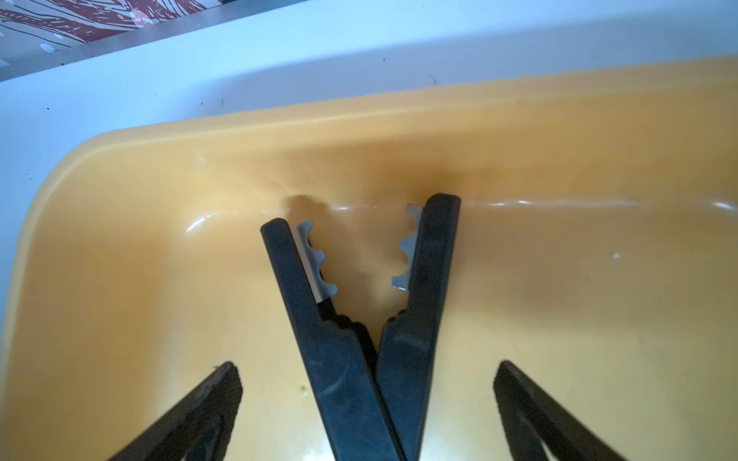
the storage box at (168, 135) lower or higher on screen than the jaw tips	Higher
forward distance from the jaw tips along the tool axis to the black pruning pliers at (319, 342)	2.6 centimeters
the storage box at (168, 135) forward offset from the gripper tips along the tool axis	4.6 centimeters
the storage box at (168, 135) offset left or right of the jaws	Left by 8.2 centimeters
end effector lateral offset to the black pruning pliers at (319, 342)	Left by 2.4 centimeters
